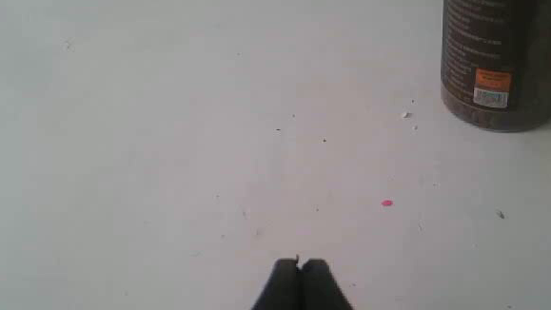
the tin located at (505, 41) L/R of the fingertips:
Right.
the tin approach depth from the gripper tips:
15 cm.
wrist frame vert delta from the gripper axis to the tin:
5 cm up.
